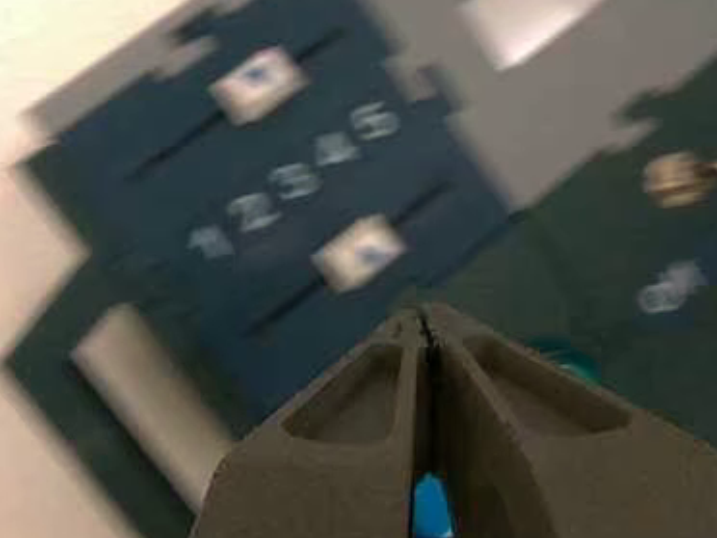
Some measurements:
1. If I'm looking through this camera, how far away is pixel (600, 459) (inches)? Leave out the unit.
3.3
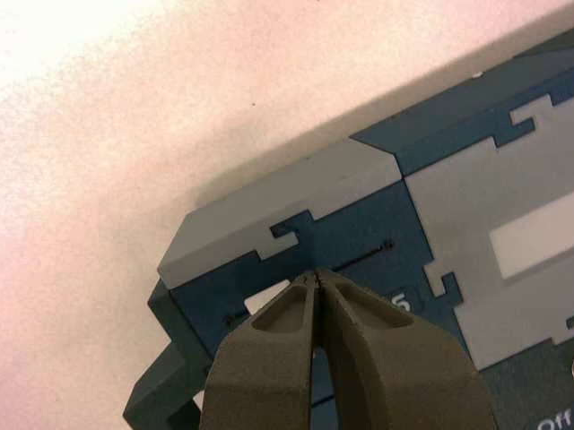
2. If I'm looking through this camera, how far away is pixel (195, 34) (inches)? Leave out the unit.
8.0
